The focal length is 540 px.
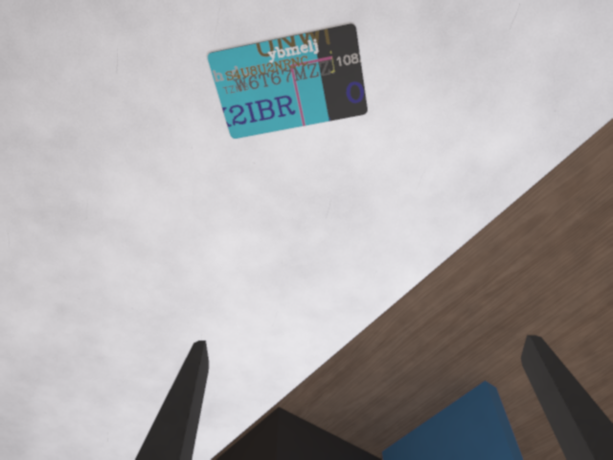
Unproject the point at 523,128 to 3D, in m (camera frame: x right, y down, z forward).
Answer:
(0.134, -0.062, 0.333)

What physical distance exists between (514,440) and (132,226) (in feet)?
4.854

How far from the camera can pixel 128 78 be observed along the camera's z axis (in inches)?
12.36

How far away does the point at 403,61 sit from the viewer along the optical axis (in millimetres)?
310

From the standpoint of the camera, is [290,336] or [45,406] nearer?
[290,336]

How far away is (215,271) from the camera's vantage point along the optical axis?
0.393 m

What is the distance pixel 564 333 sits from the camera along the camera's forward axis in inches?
61.50

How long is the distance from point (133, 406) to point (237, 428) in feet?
0.311

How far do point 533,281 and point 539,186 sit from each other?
0.297m

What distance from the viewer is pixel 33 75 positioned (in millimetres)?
313

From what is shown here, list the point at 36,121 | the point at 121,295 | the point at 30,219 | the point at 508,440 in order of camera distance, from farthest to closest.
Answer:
the point at 508,440 > the point at 121,295 > the point at 30,219 > the point at 36,121

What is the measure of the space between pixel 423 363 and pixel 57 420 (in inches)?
51.30

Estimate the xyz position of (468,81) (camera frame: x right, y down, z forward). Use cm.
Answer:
(9.5, -8.7, 31.6)

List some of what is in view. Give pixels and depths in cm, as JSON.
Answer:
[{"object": "card", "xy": [290, 81], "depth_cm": 31.5}]

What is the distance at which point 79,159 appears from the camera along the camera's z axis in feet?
1.124

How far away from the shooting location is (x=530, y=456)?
6.213ft

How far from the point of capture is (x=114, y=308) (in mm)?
412

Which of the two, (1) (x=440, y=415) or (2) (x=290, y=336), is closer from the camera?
(2) (x=290, y=336)
